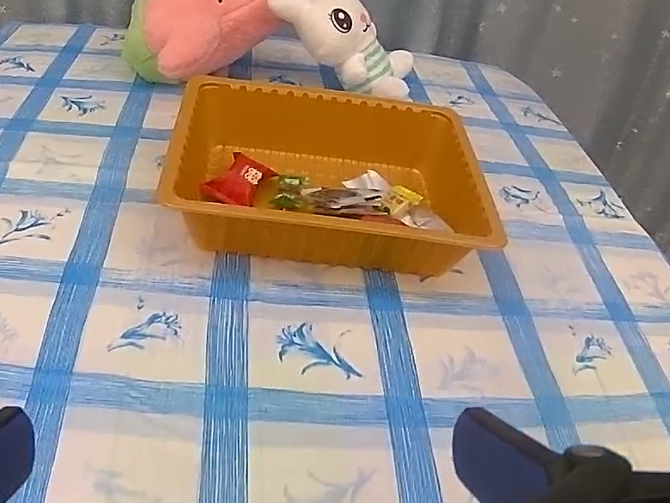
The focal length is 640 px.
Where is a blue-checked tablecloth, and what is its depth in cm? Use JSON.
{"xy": [177, 333], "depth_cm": 44.7}
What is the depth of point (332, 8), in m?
0.67
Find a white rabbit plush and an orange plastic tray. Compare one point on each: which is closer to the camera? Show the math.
White rabbit plush: at (344, 36), depth ≈ 67.3 cm
Orange plastic tray: at (452, 144), depth ≈ 58.4 cm
Comparison: 58.4 < 67.3
Answer: orange plastic tray
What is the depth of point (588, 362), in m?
0.46
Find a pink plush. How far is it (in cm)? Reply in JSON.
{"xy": [211, 15], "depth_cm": 68.5}
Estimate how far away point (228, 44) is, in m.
0.71
